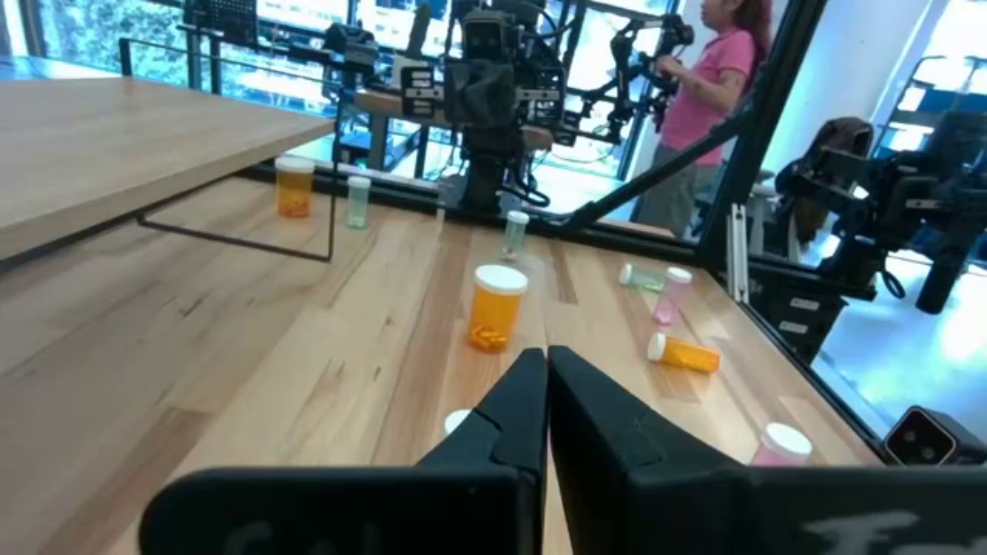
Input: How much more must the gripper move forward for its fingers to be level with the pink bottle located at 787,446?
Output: 149 mm
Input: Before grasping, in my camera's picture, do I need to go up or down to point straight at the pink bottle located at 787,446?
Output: down
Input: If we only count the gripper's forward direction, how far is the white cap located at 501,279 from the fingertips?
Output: 297 mm
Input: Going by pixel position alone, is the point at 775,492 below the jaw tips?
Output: yes
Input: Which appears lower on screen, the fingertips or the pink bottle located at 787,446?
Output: the pink bottle located at 787,446
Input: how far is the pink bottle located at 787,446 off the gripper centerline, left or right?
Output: right: 161 mm
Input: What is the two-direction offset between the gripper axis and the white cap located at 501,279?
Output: left: 9 mm, down: 85 mm
